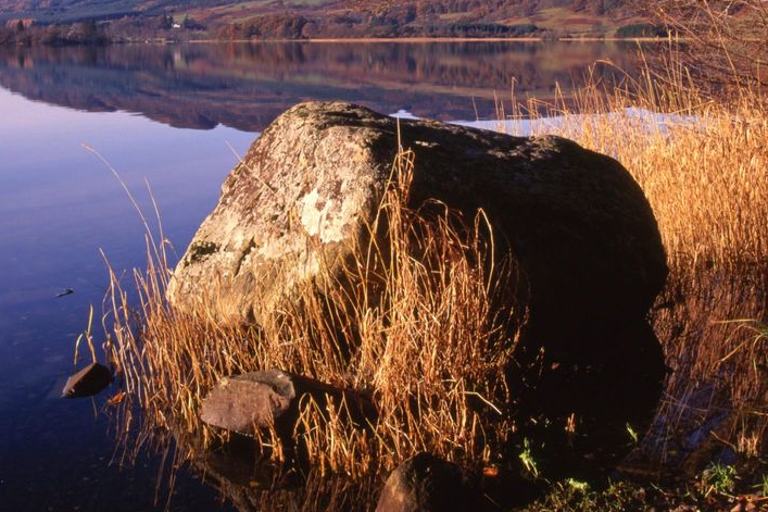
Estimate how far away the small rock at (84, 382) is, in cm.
614.1
